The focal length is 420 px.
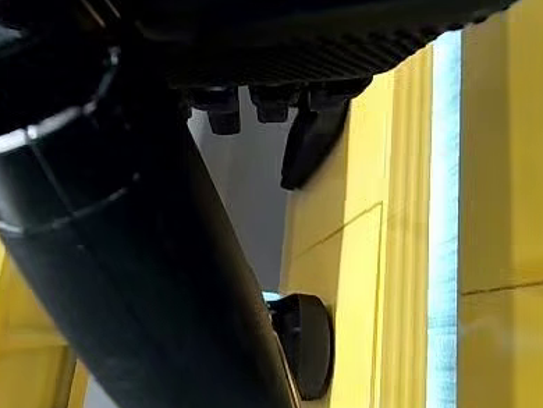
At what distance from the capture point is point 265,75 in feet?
0.221

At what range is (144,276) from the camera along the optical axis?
5.5 centimetres

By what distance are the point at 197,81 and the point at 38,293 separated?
40 mm

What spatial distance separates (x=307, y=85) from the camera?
3.64 inches

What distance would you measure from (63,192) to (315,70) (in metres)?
0.041

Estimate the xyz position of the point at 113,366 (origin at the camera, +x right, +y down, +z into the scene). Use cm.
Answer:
(-2.4, 2.5, 6.1)

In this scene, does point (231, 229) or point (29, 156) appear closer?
point (29, 156)

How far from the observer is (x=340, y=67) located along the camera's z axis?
67 millimetres

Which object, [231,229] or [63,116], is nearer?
[63,116]

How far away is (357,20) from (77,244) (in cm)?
4.3

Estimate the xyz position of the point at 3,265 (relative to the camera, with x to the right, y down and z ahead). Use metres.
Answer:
(-0.223, 0.051, 0.329)

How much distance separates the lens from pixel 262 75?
6.7 cm

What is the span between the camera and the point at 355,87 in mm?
97

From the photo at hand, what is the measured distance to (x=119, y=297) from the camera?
0.181 ft

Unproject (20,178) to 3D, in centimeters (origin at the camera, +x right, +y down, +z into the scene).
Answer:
(-2.9, -0.3, 4.7)

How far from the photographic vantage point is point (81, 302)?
55 millimetres

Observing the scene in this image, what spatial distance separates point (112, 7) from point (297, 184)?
683mm

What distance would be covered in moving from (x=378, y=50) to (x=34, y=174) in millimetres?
47

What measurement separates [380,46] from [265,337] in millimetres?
48

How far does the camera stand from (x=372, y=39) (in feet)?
0.187
